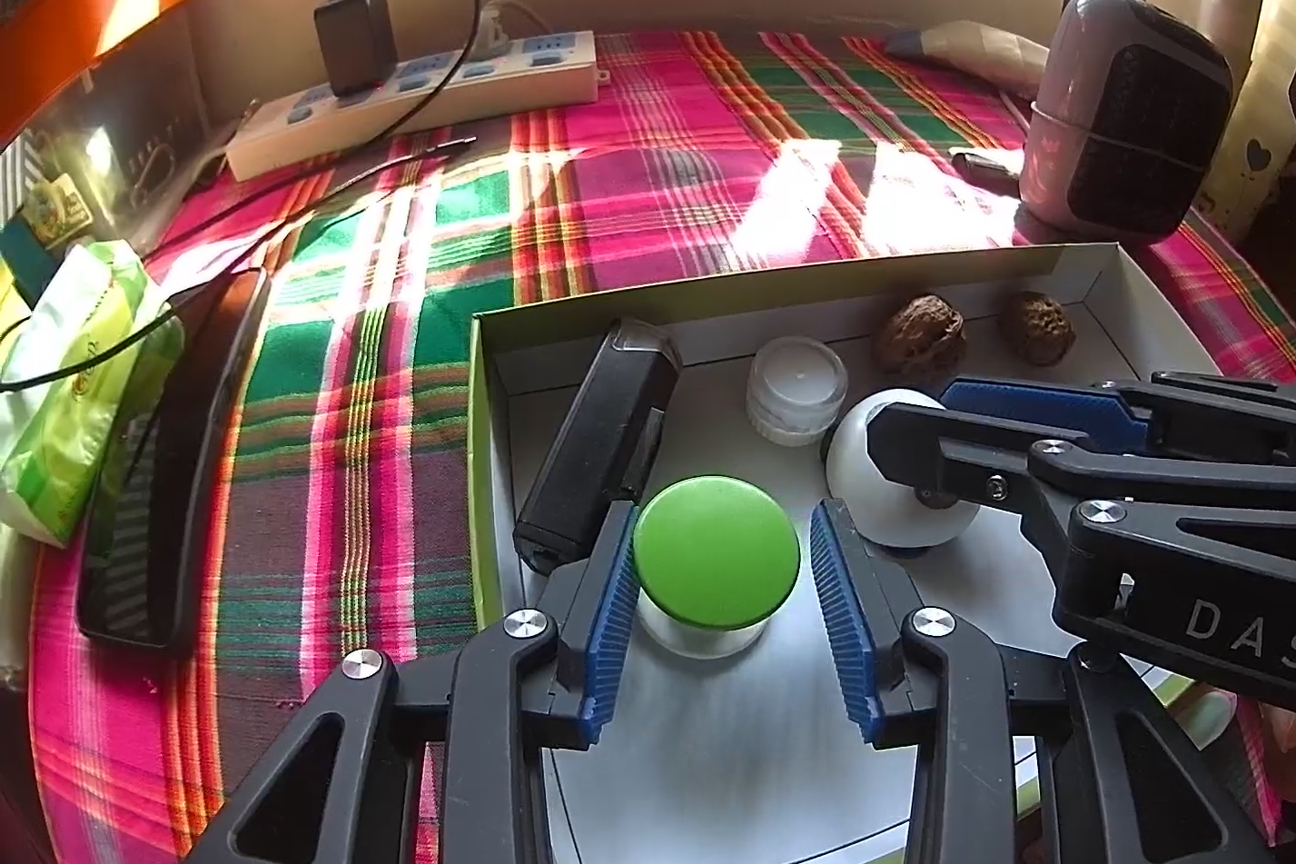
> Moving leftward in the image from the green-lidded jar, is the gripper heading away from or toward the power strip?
toward
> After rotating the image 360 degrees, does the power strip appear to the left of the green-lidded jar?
yes
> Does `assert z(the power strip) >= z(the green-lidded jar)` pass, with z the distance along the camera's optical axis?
yes
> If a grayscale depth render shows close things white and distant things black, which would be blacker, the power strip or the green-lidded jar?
the power strip
